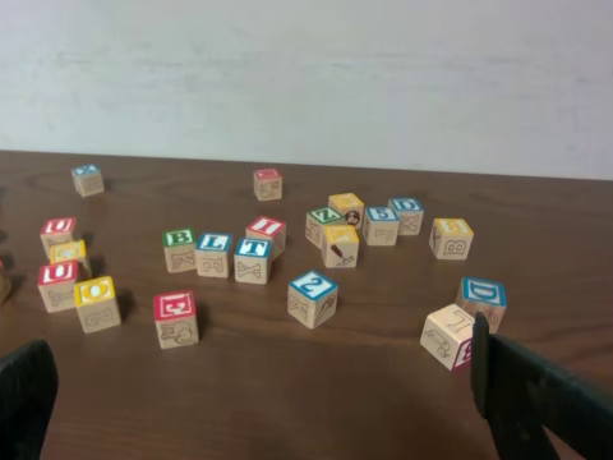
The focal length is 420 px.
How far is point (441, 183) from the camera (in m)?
0.563
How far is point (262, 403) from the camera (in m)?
0.276
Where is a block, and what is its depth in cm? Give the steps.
Location: (313, 289)
Edges: (294, 280), (331, 316)
Apparent size = √((331 - 294)² + (316 - 280)²) = 52 px
Actual size ≈ 4.2 cm
Distance from the camera = focal length · actual size / apparent size = 420 · 4.2 / 52 = 33.9 cm
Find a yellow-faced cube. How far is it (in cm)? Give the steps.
Location: (450, 238)
Edges: (431, 238), (471, 238)
Apparent size = 471 - 431 = 40 px
Actual size ≈ 3.7 cm
Distance from the camera = focal length · actual size / apparent size = 420 · 3.7 / 40 = 38.9 cm
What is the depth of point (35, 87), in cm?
62.5
